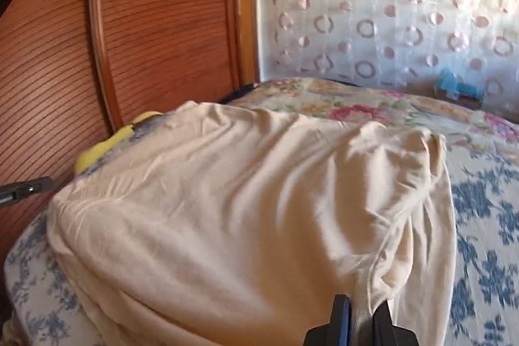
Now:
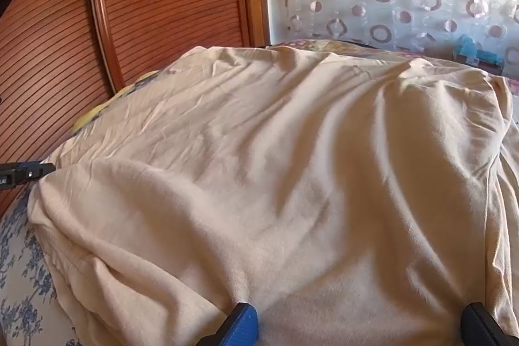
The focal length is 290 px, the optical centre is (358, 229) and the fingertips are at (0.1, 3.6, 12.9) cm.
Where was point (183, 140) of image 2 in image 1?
[179, 194]
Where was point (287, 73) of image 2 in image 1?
[263, 136]
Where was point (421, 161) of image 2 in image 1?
[348, 220]
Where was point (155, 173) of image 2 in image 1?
[160, 223]
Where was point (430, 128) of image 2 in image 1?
[362, 188]
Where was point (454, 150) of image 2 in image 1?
[373, 211]
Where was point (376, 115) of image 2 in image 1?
[326, 178]
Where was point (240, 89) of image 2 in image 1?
[225, 150]
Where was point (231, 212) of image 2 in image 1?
[217, 256]
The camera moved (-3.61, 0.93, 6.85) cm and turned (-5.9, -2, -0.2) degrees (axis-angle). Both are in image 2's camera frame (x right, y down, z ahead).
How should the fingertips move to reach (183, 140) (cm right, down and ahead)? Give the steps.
Same point in image 1: (179, 194)
Lens distortion: too large to triangulate
Estimated depth ≈ 20.1 cm
Right of the camera ≈ -14.7 cm
Down from the camera ≈ -7.4 cm
Offset = (right, down, depth) - fingertips = (-14.7, -7.4, 20.1) - (0.1, 3.6, 12.9) = (-14.8, -11.0, 7.2) cm
Is that point where the fingertips would close? no
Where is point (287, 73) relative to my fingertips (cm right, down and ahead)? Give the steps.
Same point in image 1: (263, 136)
Lens distortion: too large to triangulate
Estimated depth ≈ 27.3 cm
Right of the camera ≈ -7.7 cm
Down from the camera ≈ -16.8 cm
Offset = (right, down, depth) - fingertips = (-7.7, -16.8, 27.3) - (0.1, 3.6, 12.9) = (-7.8, -20.4, 14.4) cm
Is that point where the fingertips would close? no
